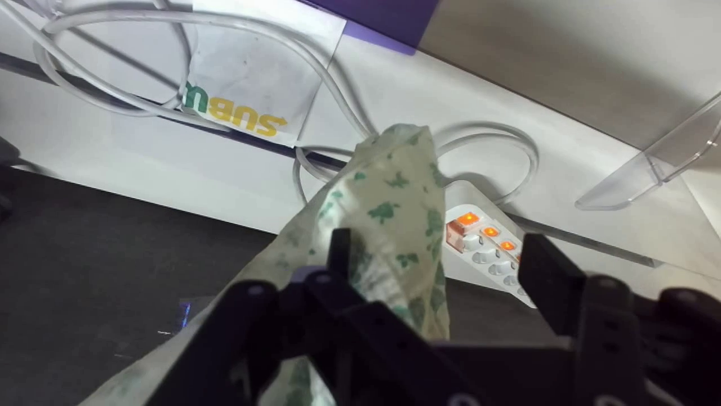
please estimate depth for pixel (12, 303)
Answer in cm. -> 45.9
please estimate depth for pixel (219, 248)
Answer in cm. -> 57.0
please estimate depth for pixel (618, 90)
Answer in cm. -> 40.6
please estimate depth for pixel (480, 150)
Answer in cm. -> 46.6
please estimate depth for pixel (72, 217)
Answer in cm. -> 51.5
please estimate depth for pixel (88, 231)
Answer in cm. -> 51.6
